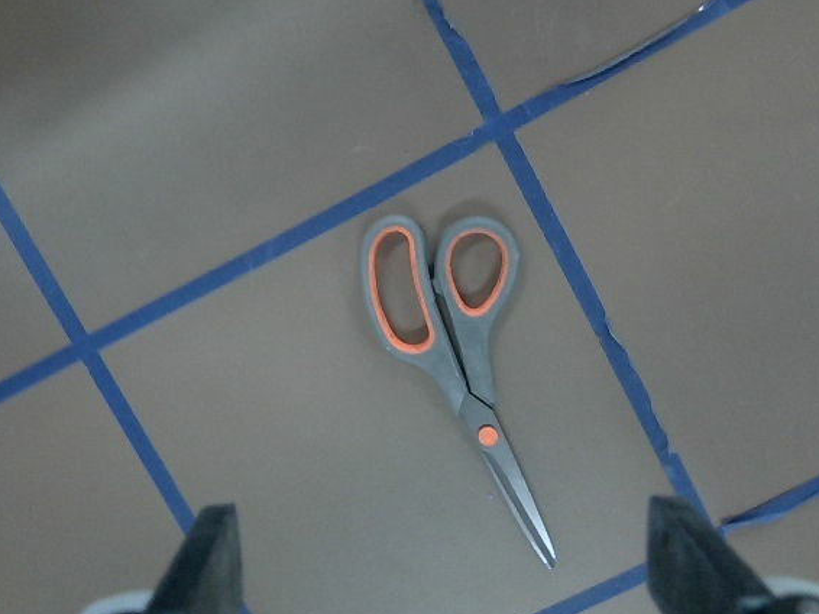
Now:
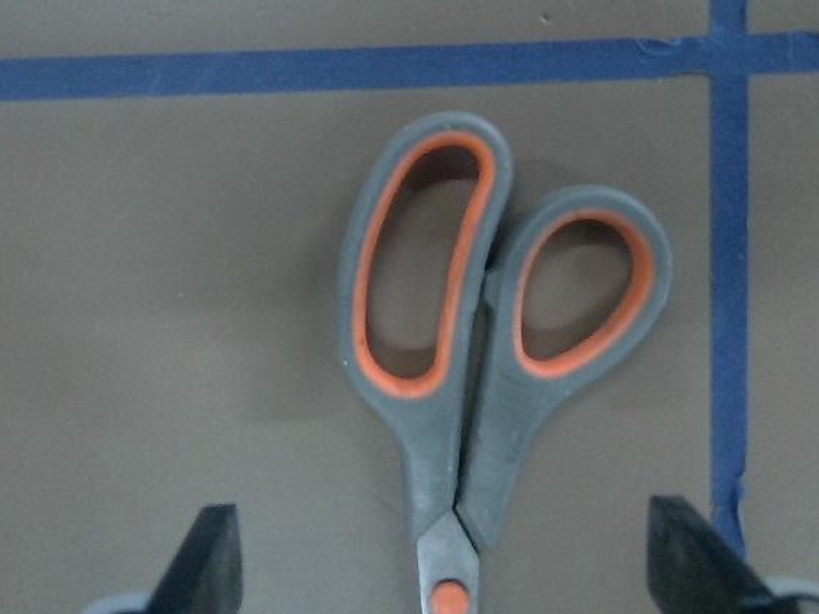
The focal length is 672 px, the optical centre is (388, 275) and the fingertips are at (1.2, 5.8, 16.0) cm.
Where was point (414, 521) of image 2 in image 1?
[454, 405]
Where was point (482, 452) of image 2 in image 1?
[468, 361]
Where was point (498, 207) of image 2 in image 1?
[422, 251]
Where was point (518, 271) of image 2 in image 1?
[445, 274]
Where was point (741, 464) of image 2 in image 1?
[602, 311]
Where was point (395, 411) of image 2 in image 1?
[420, 360]
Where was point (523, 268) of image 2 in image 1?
[446, 272]
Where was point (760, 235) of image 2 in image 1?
[556, 200]
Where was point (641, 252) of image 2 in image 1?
[498, 239]
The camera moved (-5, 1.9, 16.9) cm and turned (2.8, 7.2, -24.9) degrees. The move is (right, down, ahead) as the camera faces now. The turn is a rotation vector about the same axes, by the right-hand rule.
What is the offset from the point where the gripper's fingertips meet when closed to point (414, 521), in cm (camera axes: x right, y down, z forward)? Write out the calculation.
Match in image 1: (454, 405)
Lens distortion: small
Corrected for the turn = (454, 405) rotated by (-2.8, -7.2, 24.9) degrees = (304, 436)
Parallax in x = 304 - 414 = -110 px
Pixels from centre = 304 - 388 = -84 px
Depth = (focal length × move right - pixels from centre × move ahead) / parallax = (672 × (-5) - (-84) × 16.9) / (-110) = (-3360 - (-1419.6)) / (-110) = -1940.4 / (-110) = 17.6 cm
Right of the camera = (x - centre x) × depth / focal length = (414 - 388) × 17.6 / 672 = 0.7 cm
Down from the camera = (y - centre y) × depth / focal length = (521 - 275) × 17.6 / 672 = 6.4 cm
Offset = (right, down, depth) - fingertips = (0.7, 6.4, 17.6) - (1.2, 5.8, 16.0) = (-0.5, 0.6, 1.6) cm
Between the fingers? maybe
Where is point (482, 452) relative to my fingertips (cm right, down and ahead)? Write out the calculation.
Match in image 1: (468, 361)
Lens distortion: small
Corrected for the turn = (468, 361) rotated by (-2.8, -7.2, 24.9) degrees = (335, 401)
Parallax in x = 335 - 482 = -147 px
Pixels from centre = 335 - 388 = -53 px
Depth = (focal length × move right - pixels from centre × move ahead) / parallax = (672 × (-5) - (-53) × 16.9) / (-147) = (-3360 - (-895.7)) / (-147) = -2464.3 / (-147) = 16.8 cm
Right of the camera = (x - centre x) × depth / focal length = (482 - 388) × 16.8 / 672 = 2.4 cm
Down from the camera = (y - centre y) × depth / focal length = (452 - 275) × 16.8 / 672 = 4.4 cm
Offset = (right, down, depth) - fingertips = (2.4, 4.4, 16.8) - (1.2, 5.8, 16.0) = (1.2, -1.4, 0.8) cm
Between the fingers? maybe
